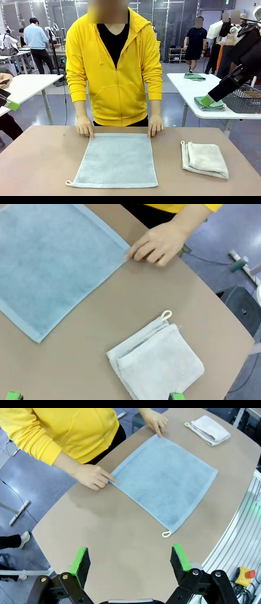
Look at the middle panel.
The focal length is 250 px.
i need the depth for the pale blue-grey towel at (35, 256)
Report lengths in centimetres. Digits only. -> 58.0
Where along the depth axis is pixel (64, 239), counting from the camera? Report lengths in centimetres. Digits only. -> 61.9
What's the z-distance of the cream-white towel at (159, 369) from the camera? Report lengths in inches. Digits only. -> 22.0
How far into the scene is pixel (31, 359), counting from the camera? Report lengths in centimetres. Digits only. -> 50.3
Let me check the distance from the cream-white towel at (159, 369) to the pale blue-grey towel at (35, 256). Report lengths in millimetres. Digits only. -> 396
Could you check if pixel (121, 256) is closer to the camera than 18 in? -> no
